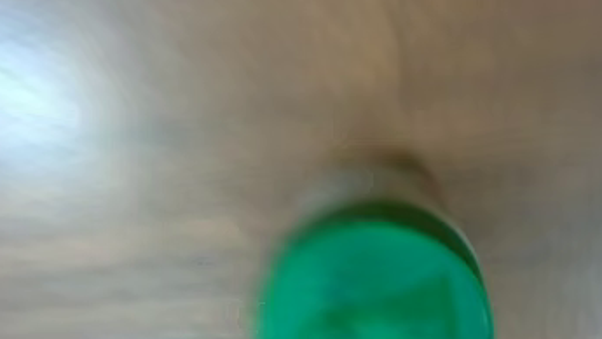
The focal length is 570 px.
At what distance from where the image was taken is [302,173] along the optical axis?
23.8 centimetres

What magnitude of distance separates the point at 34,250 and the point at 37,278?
1.4 cm

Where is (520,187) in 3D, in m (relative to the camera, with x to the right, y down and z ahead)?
(0.087, 0.007, 0.225)

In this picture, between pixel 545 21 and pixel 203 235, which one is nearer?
pixel 545 21

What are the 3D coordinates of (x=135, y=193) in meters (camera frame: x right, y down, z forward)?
(-0.074, 0.011, 0.252)

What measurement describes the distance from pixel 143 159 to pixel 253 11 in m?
0.080

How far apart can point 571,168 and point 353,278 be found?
0.114 meters

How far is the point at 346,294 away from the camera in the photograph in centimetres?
15.8

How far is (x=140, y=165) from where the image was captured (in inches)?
9.81

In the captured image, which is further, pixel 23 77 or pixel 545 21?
pixel 23 77

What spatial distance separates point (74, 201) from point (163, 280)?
0.179ft

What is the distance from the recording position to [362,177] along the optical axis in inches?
9.22

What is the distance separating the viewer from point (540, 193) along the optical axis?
22.4 cm

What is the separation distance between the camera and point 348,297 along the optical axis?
0.158 m

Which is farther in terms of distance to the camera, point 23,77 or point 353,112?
point 23,77

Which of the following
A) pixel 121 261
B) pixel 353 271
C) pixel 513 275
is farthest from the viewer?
pixel 121 261

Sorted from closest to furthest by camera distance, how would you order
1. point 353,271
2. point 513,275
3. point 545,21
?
point 353,271, point 545,21, point 513,275

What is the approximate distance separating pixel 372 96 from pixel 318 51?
2.8cm

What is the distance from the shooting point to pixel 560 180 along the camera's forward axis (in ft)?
0.727

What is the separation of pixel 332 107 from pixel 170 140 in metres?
0.072

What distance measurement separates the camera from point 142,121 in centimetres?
24.5

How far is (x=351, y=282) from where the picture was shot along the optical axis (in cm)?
15.8

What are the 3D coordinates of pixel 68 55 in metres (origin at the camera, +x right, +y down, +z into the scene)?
(-0.100, -0.049, 0.244)
